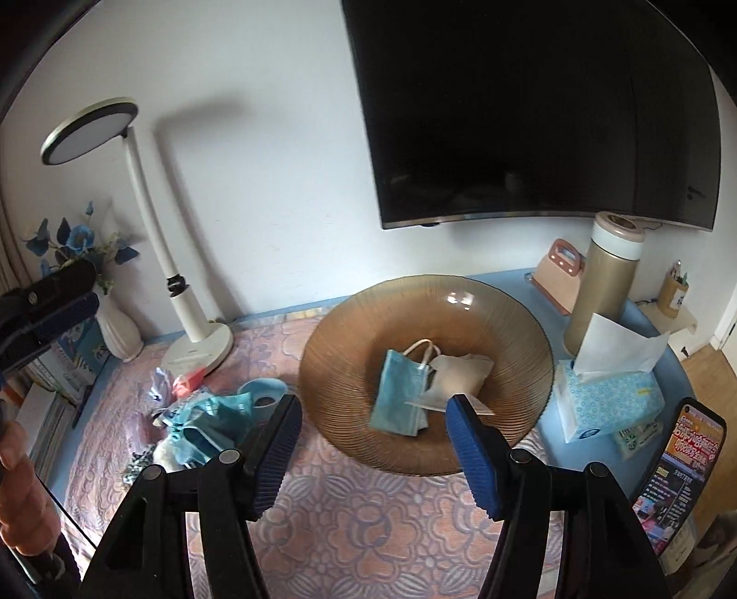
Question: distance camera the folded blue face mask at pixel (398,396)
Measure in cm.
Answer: Depth: 29.6 cm.

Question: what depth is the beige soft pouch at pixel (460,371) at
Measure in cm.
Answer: It's roughly 29.2 cm from the lens.

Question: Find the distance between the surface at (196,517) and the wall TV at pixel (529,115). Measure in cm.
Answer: It's about 62.1 cm.

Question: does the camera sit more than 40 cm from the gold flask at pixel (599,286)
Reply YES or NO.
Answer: NO

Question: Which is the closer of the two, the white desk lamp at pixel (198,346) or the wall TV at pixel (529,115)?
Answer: The closer one is the wall TV.

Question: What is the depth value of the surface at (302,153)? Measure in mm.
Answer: Around 349 mm.

